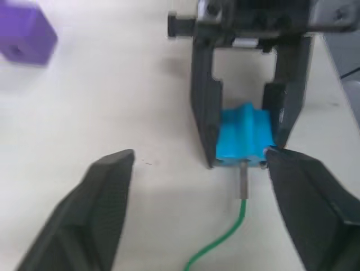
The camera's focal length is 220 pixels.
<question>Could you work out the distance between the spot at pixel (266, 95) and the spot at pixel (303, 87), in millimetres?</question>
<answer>21 mm</answer>
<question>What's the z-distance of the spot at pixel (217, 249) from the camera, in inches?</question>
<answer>4.6 in</answer>
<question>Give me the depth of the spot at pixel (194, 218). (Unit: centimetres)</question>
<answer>12.4 cm</answer>
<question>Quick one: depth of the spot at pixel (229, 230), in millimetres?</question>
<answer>120 mm</answer>
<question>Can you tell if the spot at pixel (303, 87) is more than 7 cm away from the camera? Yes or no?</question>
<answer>yes</answer>
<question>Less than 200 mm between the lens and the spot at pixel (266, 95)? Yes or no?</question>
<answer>yes</answer>
